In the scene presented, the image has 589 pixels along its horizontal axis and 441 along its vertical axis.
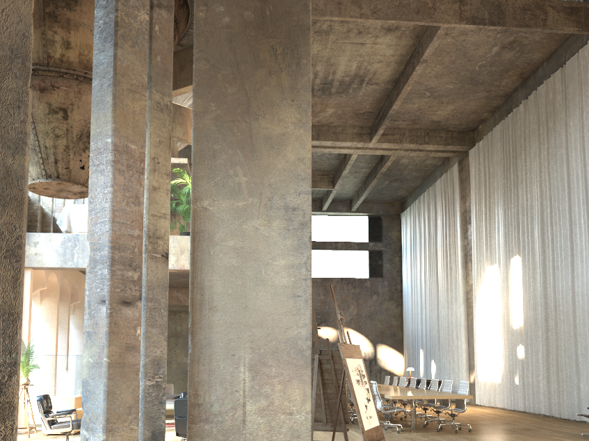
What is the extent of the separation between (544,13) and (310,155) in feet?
35.8

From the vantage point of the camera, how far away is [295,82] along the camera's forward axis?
19.5ft

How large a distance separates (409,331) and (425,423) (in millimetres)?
14738

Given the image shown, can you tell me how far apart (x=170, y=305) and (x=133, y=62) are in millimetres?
14917

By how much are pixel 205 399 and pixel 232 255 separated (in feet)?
4.26

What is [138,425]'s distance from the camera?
456 cm

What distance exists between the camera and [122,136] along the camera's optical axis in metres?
4.92

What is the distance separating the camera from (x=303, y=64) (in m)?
6.00

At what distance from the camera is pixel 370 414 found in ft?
18.1

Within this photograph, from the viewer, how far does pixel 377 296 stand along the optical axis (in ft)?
97.0

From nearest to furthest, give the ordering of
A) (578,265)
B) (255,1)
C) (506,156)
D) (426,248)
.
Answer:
(255,1)
(578,265)
(506,156)
(426,248)

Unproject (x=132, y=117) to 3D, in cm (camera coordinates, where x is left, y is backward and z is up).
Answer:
(129, -504, 81)

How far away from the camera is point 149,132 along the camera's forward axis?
6.84m

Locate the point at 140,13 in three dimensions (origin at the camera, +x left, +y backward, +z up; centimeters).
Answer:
(126, -528, 167)

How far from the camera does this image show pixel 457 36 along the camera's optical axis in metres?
15.7

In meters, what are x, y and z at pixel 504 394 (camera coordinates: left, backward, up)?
(-6.21, -17.51, -5.11)

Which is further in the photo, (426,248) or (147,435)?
(426,248)

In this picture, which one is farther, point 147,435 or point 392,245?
point 392,245

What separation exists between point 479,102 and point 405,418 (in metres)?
10.0

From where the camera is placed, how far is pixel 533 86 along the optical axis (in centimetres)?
1747

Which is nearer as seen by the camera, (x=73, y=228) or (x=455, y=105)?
(x=73, y=228)

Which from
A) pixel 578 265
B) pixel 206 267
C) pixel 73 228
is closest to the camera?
pixel 206 267

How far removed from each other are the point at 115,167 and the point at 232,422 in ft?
7.69
